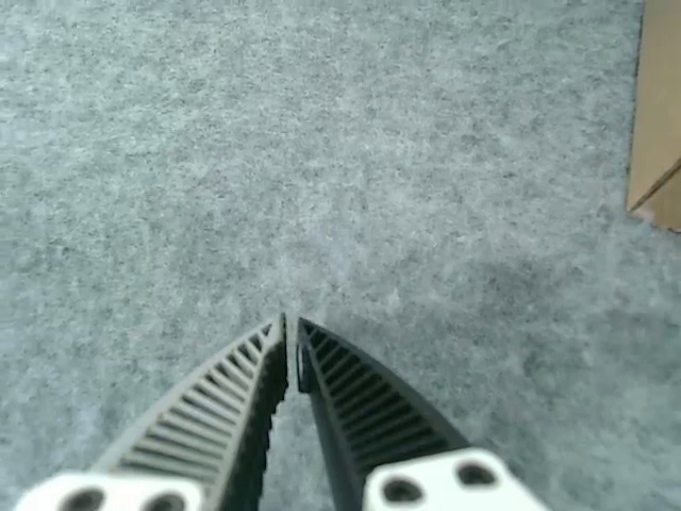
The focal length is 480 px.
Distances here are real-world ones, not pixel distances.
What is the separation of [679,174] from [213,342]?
0.533 ft

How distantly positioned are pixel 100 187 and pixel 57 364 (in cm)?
6.9

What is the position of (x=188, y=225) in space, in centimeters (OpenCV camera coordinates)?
(-5.7, -1.2, 18.0)

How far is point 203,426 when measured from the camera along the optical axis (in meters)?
0.092

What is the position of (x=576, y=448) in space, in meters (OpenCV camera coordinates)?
(0.071, 0.057, 0.145)

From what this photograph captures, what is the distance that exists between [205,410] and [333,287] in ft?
0.259

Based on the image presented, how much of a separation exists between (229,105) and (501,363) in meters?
0.149

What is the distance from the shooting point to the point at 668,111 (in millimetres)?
169

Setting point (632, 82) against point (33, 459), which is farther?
point (632, 82)

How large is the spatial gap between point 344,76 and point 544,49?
0.092 metres

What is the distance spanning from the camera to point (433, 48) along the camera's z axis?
0.220 meters

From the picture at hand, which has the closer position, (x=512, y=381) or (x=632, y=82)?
(x=512, y=381)

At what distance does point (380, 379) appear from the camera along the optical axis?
105 millimetres

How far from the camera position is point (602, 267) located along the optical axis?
171mm

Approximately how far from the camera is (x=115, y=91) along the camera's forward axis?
0.210 meters

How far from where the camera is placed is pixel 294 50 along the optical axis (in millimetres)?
220

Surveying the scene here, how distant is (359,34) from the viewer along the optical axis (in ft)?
0.735

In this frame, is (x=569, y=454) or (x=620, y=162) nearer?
(x=569, y=454)

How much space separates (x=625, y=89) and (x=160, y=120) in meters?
0.199

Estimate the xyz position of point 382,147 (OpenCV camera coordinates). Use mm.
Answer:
(17, -45, 195)

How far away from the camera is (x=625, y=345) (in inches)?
6.23
